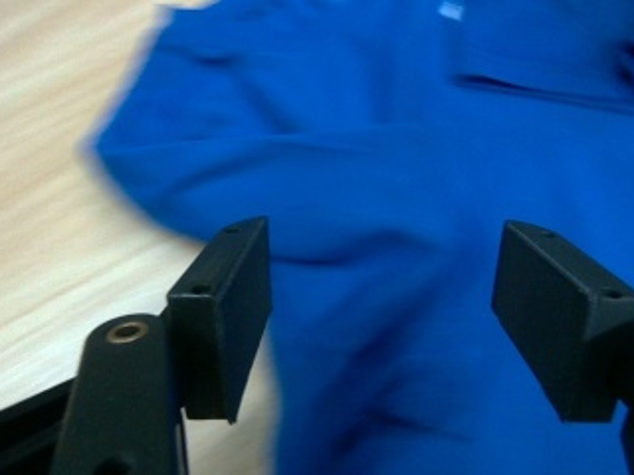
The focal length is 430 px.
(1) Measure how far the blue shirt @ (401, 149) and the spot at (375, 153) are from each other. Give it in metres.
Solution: roughly 0.011 metres
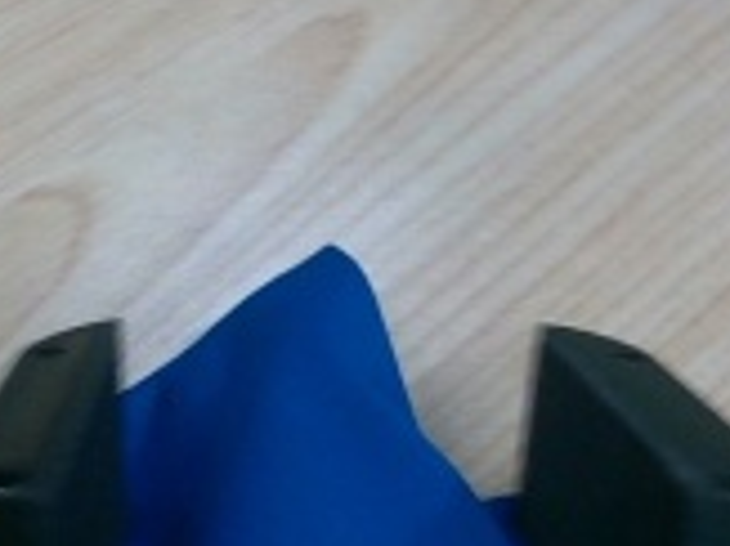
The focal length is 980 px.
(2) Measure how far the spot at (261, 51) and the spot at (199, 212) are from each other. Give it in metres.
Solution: roughly 0.030 metres
